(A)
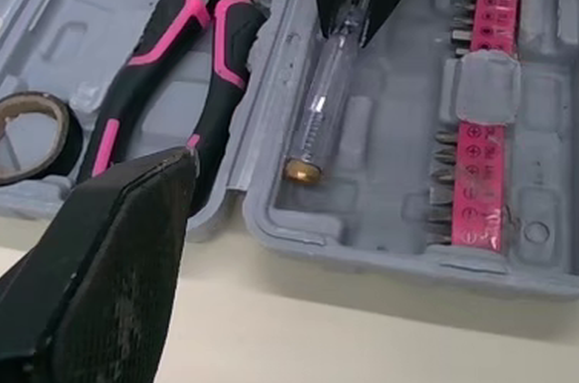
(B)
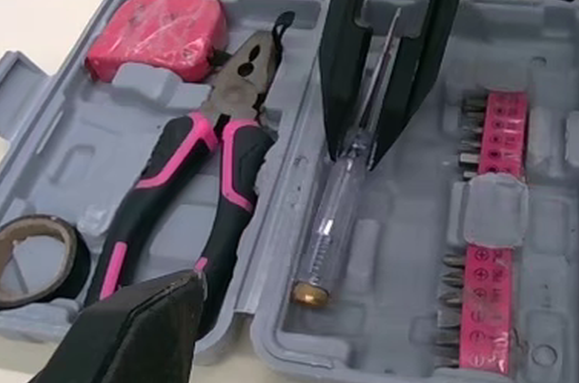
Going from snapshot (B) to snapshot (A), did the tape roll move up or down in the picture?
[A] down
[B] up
B
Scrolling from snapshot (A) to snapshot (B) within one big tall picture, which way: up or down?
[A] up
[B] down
A
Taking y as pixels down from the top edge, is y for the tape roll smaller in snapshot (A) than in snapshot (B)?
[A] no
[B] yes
B
